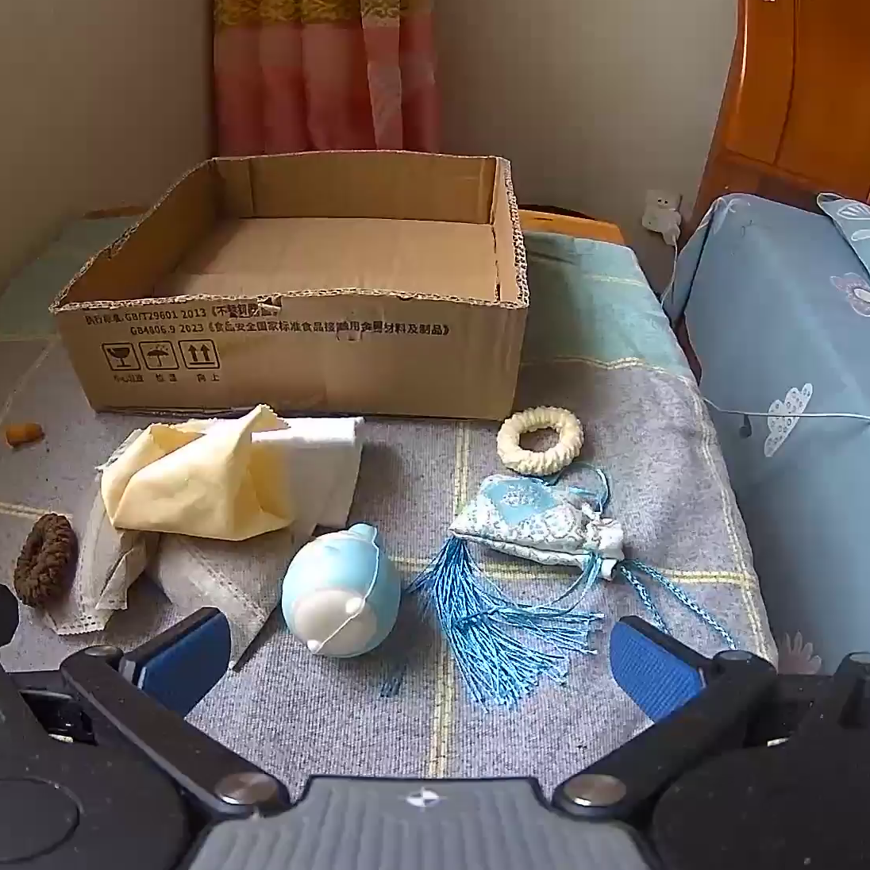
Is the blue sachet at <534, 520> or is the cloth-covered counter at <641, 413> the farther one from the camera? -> the cloth-covered counter
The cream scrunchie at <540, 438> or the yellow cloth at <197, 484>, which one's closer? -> the yellow cloth
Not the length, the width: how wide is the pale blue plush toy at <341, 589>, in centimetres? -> 4.5 centimetres
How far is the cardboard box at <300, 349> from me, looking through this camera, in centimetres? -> 28.2 centimetres
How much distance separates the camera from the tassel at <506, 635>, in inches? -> 9.4 inches
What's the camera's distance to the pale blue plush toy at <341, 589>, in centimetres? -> 20.4 centimetres
